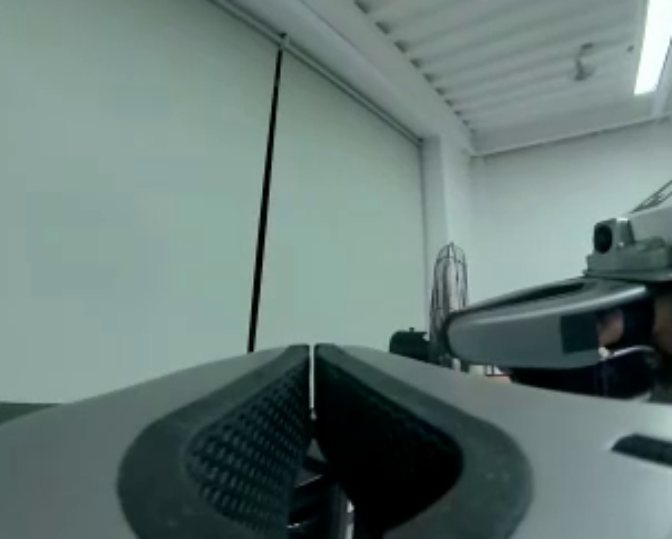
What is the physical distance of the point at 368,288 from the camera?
2.101m

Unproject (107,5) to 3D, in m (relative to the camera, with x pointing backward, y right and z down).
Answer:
(-0.812, -0.836, -0.918)

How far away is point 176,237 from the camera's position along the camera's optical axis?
1159 millimetres

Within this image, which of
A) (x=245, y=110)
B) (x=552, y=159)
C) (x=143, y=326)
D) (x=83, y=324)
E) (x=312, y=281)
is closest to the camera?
(x=83, y=324)

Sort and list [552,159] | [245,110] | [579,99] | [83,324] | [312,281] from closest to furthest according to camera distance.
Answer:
[83,324]
[245,110]
[312,281]
[579,99]
[552,159]

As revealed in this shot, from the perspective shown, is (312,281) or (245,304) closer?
(245,304)

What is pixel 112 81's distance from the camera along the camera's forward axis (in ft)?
2.930

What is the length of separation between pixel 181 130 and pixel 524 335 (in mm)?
1311

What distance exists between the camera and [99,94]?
86.5 cm

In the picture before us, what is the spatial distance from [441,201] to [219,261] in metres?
1.999

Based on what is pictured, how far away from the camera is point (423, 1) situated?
1526 mm

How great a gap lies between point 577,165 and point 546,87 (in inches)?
36.17

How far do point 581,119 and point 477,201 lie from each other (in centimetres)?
133.8

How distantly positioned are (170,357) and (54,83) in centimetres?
102.4

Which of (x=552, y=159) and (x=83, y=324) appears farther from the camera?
(x=552, y=159)

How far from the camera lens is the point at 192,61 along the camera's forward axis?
112.5 cm

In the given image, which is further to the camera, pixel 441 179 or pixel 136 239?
pixel 441 179

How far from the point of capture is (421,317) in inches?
104.87

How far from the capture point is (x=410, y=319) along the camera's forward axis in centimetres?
252.9

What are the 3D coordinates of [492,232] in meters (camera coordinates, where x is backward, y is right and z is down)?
(-3.247, 1.583, -0.325)

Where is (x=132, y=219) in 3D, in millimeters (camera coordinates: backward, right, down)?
(-1020, -691, -147)

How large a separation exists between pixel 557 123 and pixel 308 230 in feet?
9.344

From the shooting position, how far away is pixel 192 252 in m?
1.211
